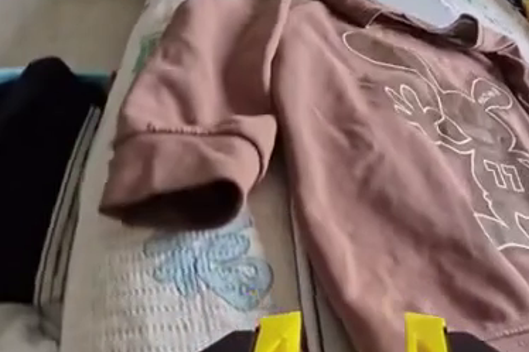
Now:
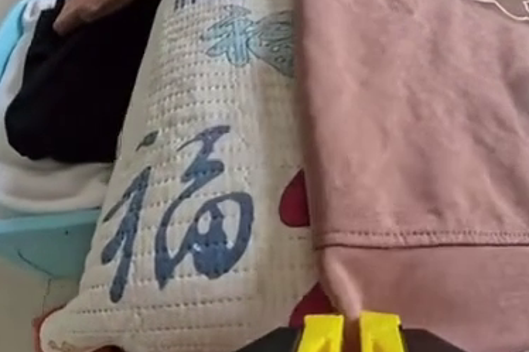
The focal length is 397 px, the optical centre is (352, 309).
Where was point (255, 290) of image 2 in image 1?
out of view
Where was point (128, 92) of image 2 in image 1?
[41, 227]
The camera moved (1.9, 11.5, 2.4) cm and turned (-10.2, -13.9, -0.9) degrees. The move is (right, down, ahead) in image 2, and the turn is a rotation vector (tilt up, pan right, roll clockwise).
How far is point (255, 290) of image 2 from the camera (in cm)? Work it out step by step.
In image 1: out of view, so can't triangulate
Estimated depth ≈ 19.8 cm
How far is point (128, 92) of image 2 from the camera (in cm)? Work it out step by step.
In image 1: (41, 227)
Lens distortion: too large to triangulate
Estimated depth ≈ 47.6 cm
